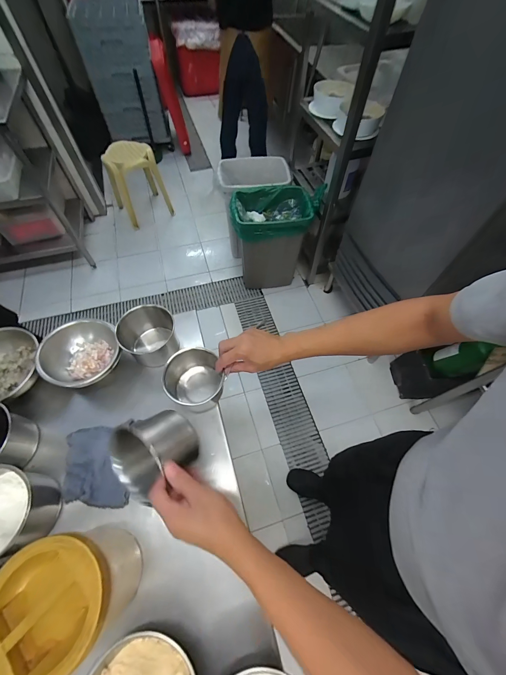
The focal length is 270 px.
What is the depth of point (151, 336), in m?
0.565
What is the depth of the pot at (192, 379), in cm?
56.5
